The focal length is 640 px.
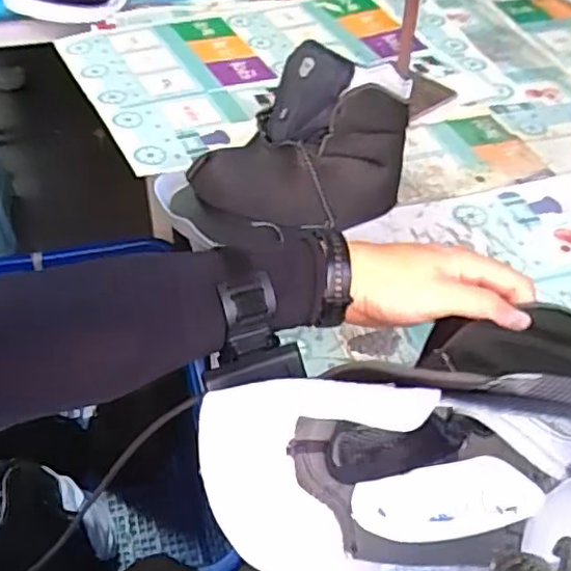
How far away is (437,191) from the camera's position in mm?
812

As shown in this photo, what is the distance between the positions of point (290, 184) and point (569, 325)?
0.354 meters

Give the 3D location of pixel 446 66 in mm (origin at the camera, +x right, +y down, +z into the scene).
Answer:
(240, -310, 1064)

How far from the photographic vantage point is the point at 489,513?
45.0 cm

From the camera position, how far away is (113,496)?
49.05 inches

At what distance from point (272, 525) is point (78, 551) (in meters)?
0.783

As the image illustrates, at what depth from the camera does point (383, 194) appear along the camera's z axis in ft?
2.410

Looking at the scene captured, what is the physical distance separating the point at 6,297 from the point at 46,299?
22 mm

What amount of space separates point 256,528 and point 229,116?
25.35 inches

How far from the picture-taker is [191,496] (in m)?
1.261

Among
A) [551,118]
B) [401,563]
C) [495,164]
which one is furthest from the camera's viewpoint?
[551,118]

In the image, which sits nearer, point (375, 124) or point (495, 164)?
point (375, 124)

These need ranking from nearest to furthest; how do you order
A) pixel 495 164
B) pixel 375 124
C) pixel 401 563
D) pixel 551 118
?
pixel 401 563 < pixel 375 124 < pixel 495 164 < pixel 551 118

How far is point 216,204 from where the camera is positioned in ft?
2.390

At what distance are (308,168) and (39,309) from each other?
382mm

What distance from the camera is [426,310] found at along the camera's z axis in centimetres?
44.0

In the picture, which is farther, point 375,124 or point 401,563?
point 375,124

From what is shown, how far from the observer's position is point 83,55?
100.3 cm

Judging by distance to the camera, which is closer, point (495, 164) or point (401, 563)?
point (401, 563)

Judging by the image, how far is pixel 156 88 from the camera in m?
0.954

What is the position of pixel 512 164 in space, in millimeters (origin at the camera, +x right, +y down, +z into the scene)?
(284, -138, 866)

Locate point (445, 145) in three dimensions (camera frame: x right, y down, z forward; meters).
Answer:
(0.208, -0.168, 0.902)

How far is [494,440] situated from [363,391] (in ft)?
0.635
